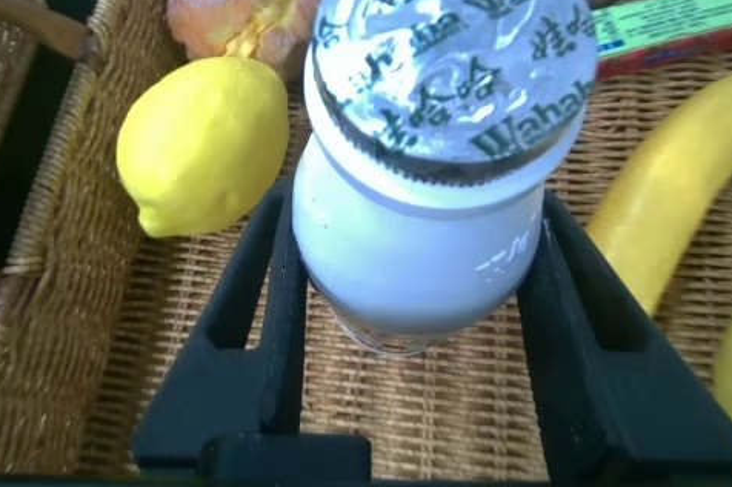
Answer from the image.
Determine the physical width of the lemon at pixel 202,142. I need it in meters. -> 0.070
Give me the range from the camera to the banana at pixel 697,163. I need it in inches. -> 7.7
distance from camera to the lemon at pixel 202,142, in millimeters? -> 193
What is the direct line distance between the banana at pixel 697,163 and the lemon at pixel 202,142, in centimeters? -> 19.3
